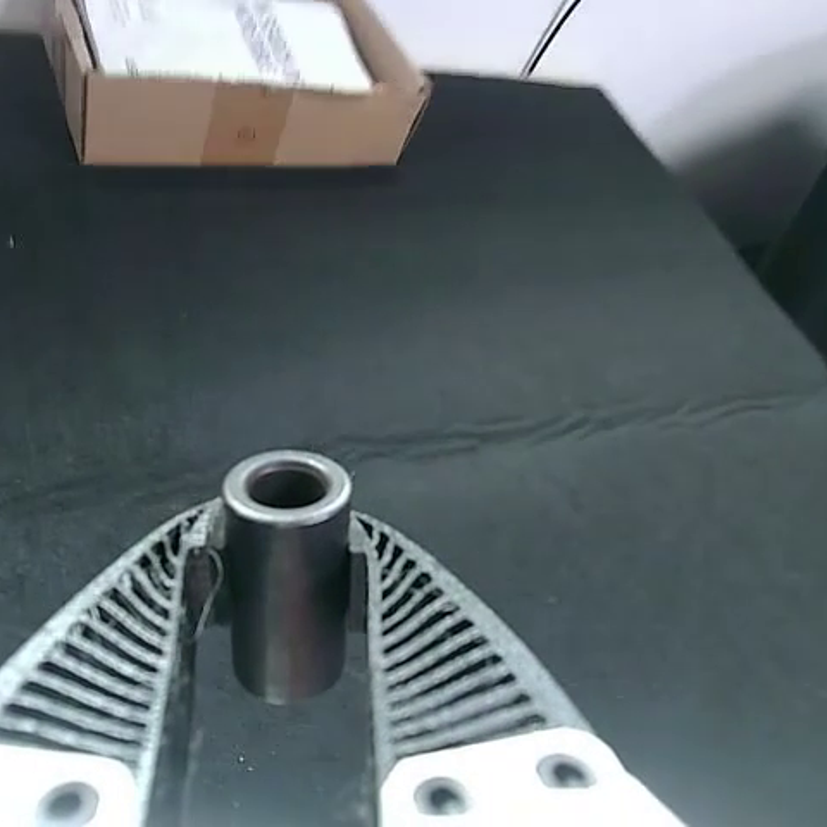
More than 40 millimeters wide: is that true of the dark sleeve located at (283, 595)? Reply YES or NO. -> NO
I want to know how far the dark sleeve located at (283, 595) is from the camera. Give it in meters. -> 0.12
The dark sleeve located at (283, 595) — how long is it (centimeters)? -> 4
